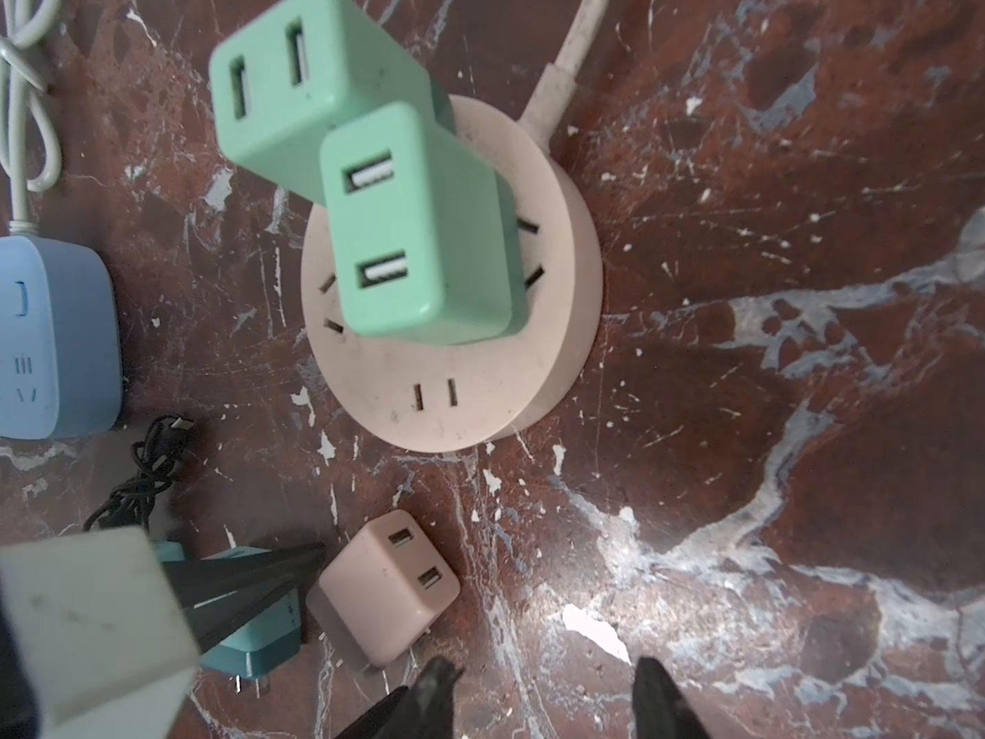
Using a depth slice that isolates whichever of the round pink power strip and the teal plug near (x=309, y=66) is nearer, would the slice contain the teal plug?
yes
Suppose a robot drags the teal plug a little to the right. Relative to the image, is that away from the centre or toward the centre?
toward the centre
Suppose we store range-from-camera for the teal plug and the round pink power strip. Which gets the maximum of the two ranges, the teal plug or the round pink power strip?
the round pink power strip
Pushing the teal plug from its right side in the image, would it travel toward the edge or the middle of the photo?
the edge
